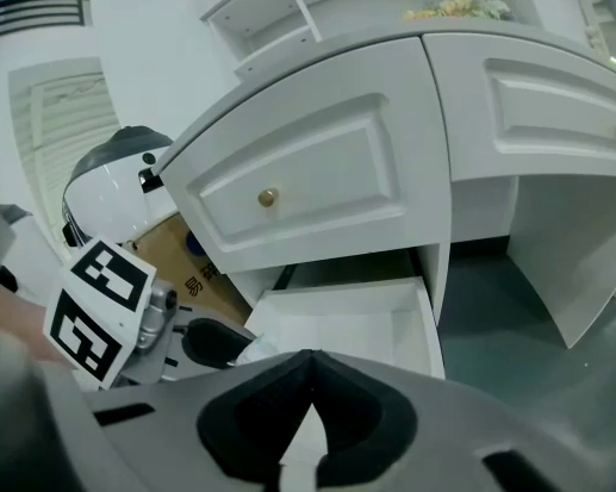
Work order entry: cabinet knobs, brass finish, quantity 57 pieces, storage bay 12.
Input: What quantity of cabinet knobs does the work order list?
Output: The work order lists 57 pieces.
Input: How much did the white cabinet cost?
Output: The photo can't tell us what the cabinet cost.
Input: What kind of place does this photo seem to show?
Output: An indoor room with white furniture
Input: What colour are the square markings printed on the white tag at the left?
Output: Black
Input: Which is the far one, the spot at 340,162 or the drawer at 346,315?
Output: The drawer at 346,315.
